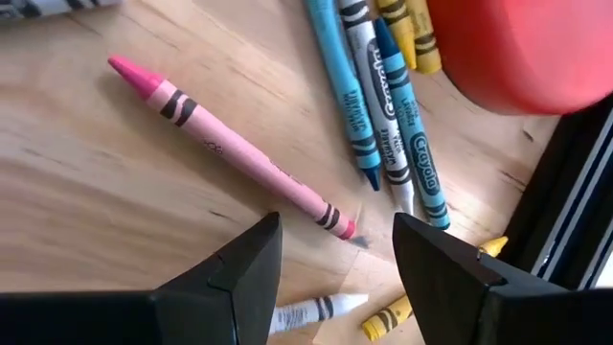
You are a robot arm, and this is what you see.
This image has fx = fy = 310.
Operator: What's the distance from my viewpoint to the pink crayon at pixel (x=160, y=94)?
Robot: 8.1 cm.
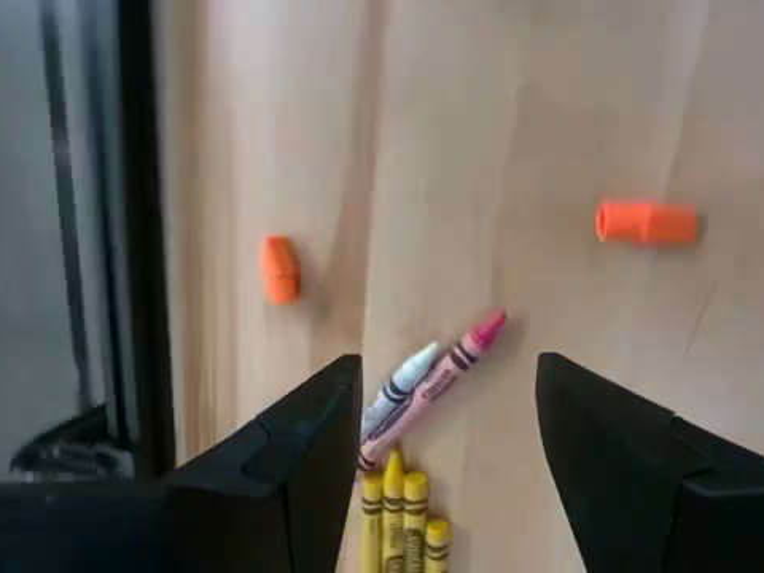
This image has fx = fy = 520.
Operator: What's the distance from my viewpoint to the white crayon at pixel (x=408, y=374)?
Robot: 18.0 cm.
